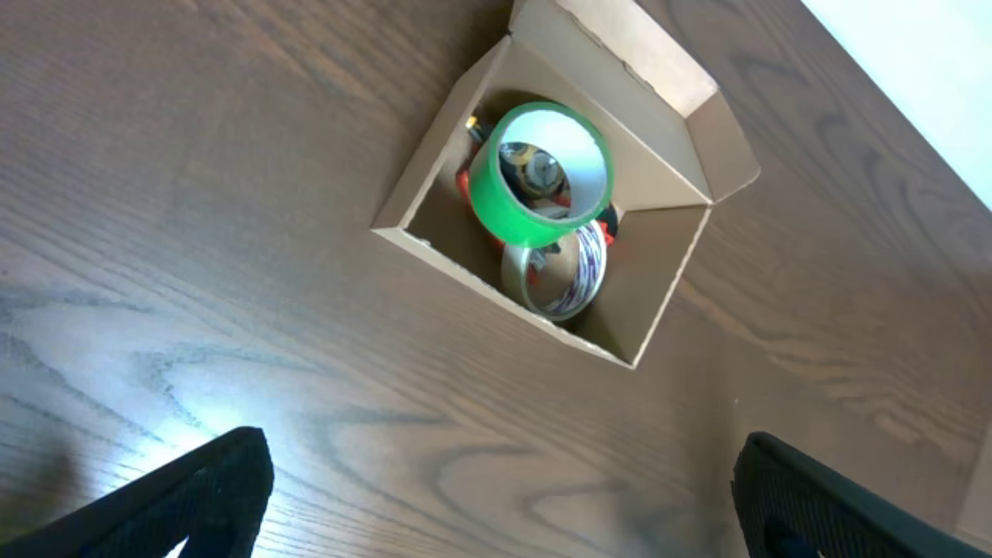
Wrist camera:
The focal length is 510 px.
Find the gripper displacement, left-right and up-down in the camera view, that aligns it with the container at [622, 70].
right 10.3 centimetres / up 4.4 centimetres

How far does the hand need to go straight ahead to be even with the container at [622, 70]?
roughly 38.9 centimetres

